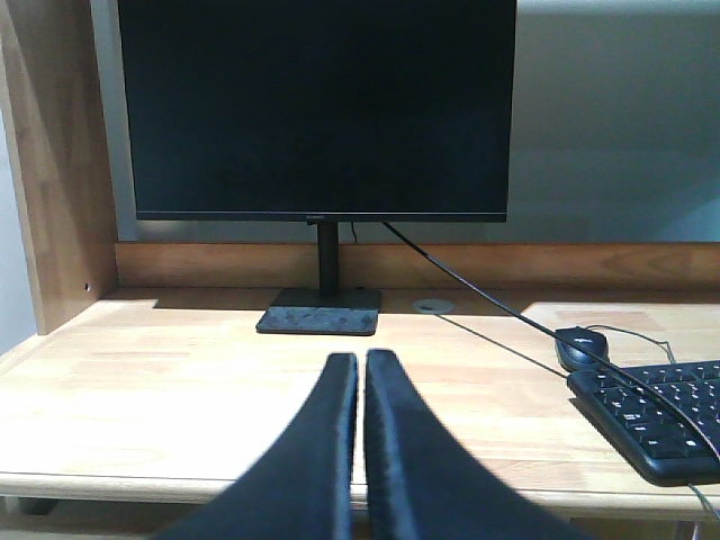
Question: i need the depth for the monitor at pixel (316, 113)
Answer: 0.767 meters

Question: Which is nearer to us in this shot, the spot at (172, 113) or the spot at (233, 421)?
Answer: The spot at (233, 421)

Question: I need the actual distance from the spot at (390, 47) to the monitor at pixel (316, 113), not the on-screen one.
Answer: 0.131 meters

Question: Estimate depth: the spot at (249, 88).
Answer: 0.763 meters

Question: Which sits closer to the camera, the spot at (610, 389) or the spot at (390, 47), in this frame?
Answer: The spot at (610, 389)

